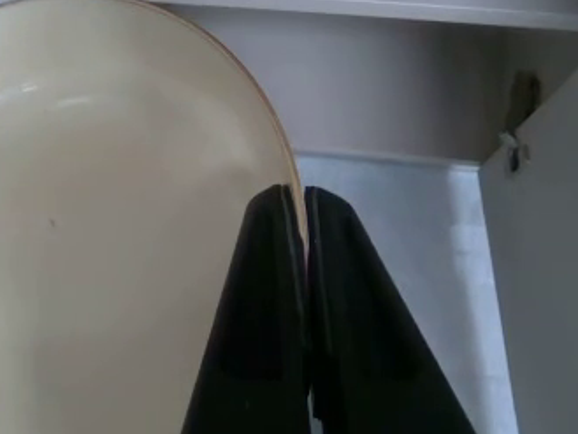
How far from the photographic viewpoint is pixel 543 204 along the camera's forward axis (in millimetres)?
541

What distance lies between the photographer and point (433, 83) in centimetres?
72.3

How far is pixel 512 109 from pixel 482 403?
38.0 cm

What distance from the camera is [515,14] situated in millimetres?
420

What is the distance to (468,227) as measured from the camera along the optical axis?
0.810 meters

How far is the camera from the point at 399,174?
0.830 m

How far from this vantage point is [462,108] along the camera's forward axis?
28.18 inches

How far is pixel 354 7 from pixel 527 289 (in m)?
0.336

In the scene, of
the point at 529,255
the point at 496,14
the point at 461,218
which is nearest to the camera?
the point at 496,14

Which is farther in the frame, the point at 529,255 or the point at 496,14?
the point at 529,255

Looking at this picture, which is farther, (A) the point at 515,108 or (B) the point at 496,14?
(A) the point at 515,108

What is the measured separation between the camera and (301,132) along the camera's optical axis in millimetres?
720

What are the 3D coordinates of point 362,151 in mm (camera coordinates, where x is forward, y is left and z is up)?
(710, -89, 79)

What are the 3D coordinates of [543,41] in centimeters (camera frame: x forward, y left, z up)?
(57.3, -24.6, 17.1)

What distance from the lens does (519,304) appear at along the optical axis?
0.616 metres

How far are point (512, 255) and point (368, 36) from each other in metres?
0.324

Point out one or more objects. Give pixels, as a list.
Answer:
- plate [13, 257]

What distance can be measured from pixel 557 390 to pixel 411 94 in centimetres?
37.4
